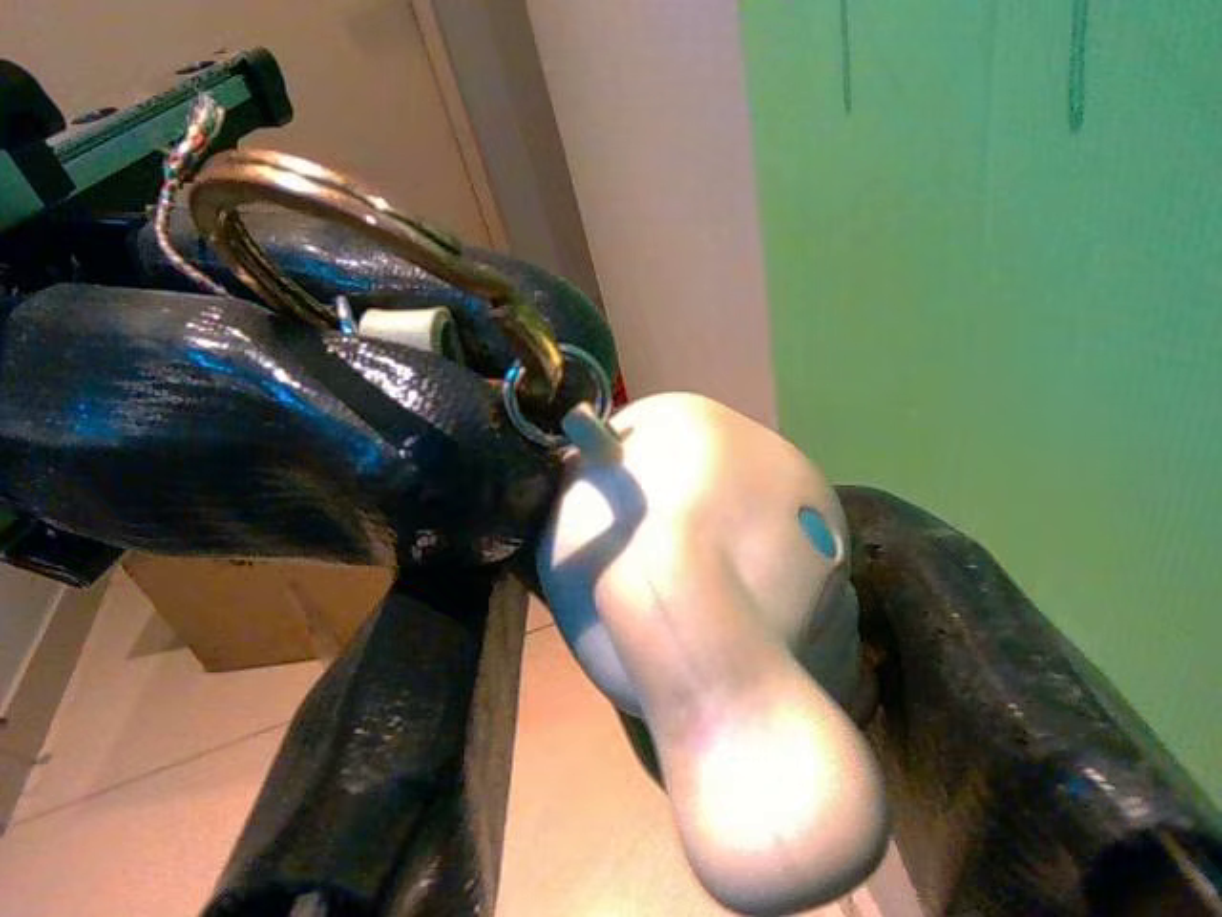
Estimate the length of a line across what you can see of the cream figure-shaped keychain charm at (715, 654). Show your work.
True span ~ 2.5 cm
Opposite edges: (587, 673), (855, 635)
Span in the image = sqrt((855 - 587)**2 + (673 - 635)**2) = 271 px
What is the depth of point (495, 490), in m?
0.068
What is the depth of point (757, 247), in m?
0.448
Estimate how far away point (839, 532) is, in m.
0.071
